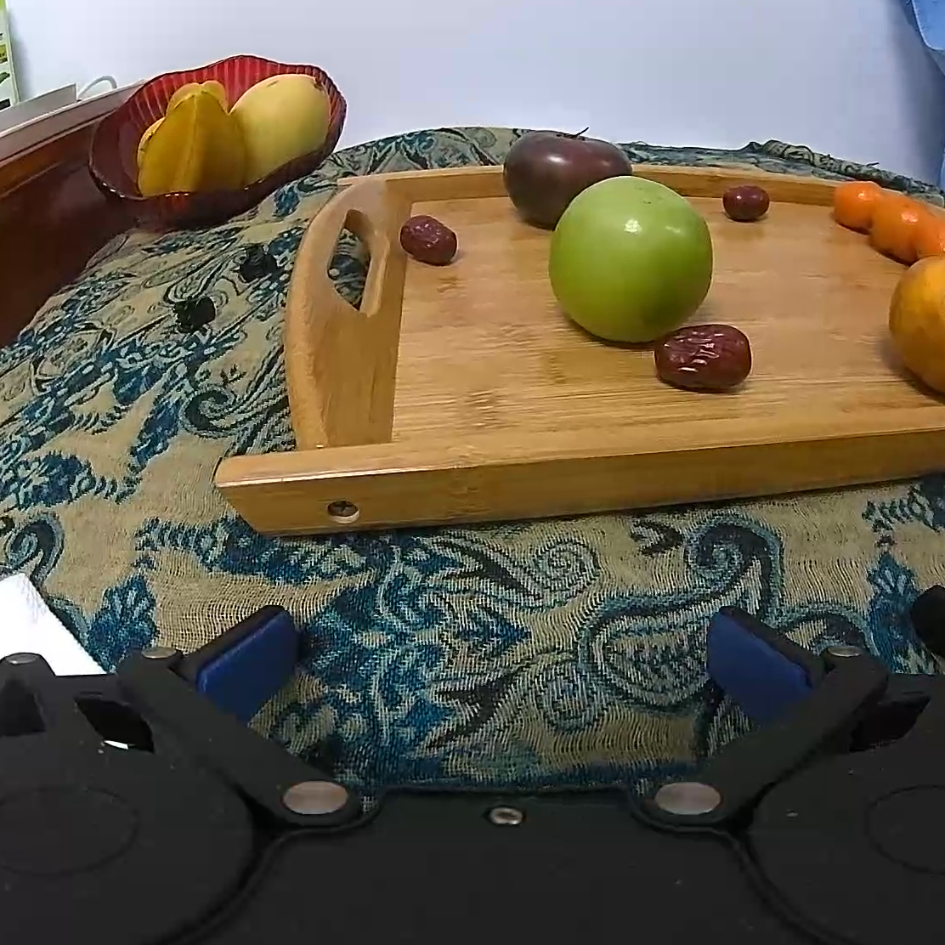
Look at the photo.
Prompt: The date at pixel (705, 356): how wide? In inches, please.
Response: Looks like 0.9 in.

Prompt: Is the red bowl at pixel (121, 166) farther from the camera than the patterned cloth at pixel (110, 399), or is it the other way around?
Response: The farther one is the red bowl.

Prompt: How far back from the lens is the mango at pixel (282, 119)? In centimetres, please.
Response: Roughly 39.5 cm.

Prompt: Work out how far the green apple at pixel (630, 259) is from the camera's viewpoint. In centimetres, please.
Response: Looks like 19.6 cm.

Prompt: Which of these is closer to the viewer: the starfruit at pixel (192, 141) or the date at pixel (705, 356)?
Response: The date is closer to the camera.

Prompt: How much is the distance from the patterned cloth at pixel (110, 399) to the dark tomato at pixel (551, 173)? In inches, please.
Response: About 9.0 in.

